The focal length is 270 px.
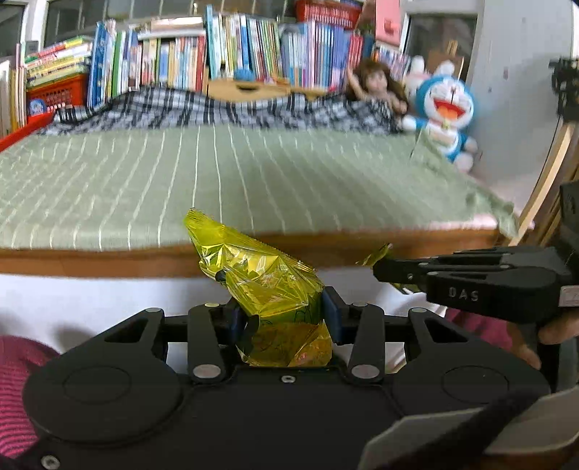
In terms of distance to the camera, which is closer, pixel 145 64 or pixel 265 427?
pixel 265 427

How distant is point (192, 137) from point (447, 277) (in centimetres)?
43.8

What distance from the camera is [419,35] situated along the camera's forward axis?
737mm

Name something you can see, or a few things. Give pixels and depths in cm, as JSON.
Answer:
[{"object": "bed", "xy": [253, 181], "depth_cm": 32.8}, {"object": "crumpled yellow wrapper", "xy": [264, 286], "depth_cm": 13.1}, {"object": "plaid blanket", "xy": [217, 109], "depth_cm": 67.5}, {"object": "plush toy", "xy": [445, 112], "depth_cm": 55.6}, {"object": "doll", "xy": [376, 87], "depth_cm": 68.6}]

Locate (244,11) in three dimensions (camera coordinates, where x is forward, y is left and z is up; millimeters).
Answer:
(779, 165, 826)

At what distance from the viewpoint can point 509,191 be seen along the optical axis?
47.9 cm

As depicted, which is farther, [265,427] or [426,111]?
[426,111]

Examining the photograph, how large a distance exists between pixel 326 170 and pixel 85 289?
395 millimetres

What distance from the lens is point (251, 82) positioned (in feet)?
2.351

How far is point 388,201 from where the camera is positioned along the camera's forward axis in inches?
13.42

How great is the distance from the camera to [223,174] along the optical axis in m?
0.336

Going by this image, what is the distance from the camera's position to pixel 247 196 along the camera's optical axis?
0.295 meters

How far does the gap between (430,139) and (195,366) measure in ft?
2.254

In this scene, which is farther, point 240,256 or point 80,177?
point 80,177

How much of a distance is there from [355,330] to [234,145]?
1.300ft

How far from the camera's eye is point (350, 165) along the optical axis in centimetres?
43.6

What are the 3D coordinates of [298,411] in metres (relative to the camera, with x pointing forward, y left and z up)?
(0.047, -0.002, -0.038)

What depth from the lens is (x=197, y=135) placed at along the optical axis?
17.80 inches
